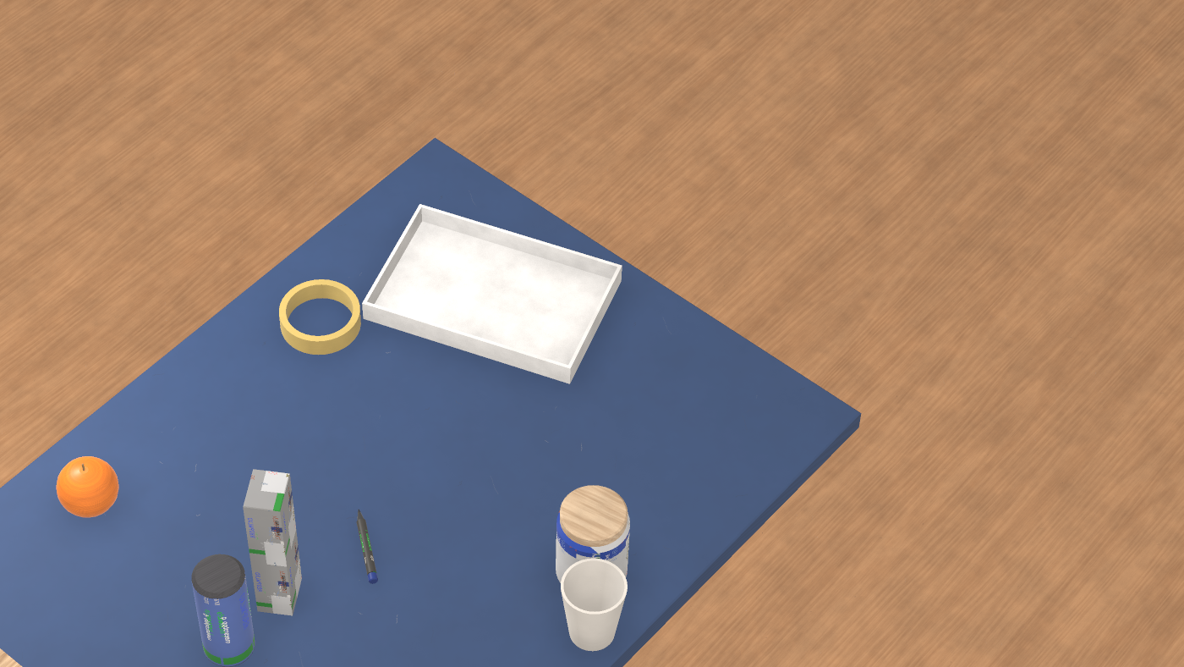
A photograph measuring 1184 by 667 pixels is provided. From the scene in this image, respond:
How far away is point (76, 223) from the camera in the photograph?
399.7cm

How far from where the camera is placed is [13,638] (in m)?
2.65

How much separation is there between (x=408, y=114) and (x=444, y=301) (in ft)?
4.15

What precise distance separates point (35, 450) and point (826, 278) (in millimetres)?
1222

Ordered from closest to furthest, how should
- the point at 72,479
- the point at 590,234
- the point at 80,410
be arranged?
the point at 72,479, the point at 80,410, the point at 590,234

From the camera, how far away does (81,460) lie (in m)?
2.72

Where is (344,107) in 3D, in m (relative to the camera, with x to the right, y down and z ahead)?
(-0.402, -0.367, 4.170)

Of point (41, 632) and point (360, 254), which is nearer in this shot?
point (41, 632)

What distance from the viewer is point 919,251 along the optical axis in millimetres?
4001

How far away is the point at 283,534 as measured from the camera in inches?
100.93

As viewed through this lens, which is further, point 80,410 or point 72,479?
point 80,410

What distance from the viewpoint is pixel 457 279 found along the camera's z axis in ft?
9.74

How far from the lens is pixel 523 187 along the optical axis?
406.8 centimetres

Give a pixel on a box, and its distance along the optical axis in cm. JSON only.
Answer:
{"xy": [272, 542], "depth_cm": 257.2}

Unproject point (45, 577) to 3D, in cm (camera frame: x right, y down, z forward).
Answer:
(-57.5, 25.7, 269.6)

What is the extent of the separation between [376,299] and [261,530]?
0.46 meters

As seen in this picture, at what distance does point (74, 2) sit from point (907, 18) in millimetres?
1403

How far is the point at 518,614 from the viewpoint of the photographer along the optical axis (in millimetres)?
2681
